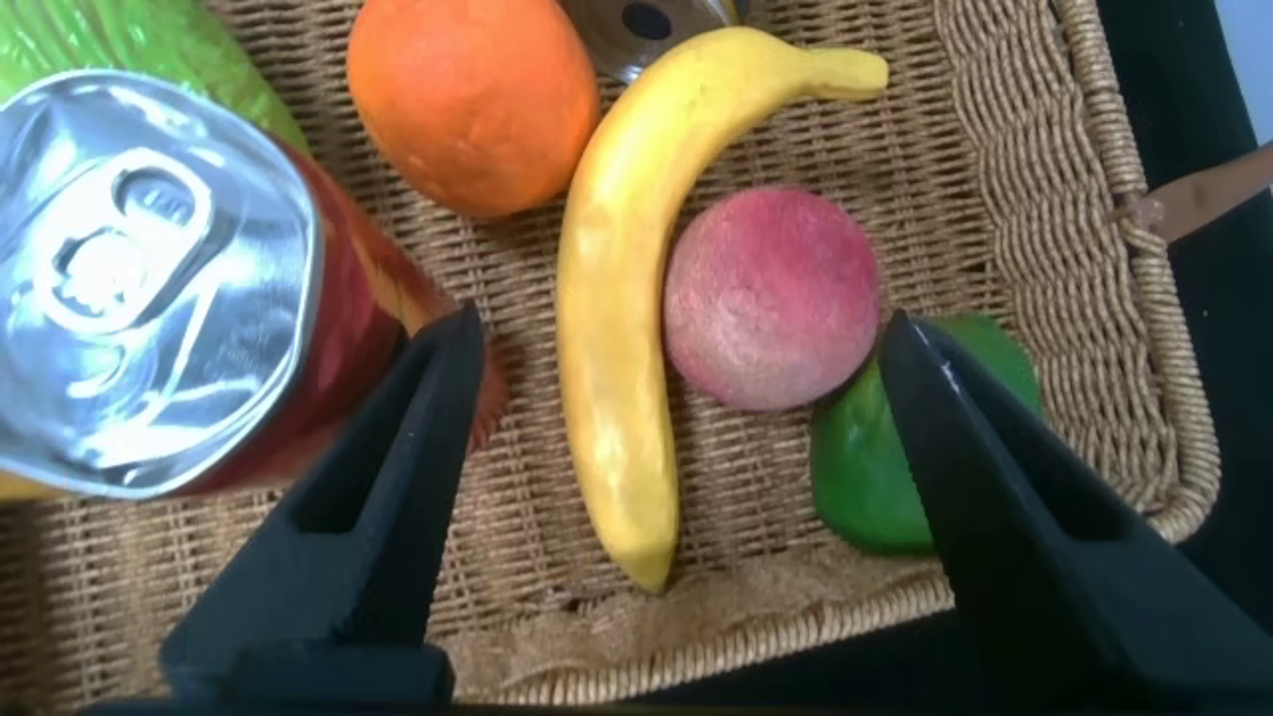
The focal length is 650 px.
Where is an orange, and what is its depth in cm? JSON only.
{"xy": [470, 68], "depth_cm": 17.0}
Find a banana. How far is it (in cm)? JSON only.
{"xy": [730, 72], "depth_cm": 19.1}
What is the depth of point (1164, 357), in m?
0.204
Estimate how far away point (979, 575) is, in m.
0.092
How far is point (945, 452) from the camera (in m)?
0.101
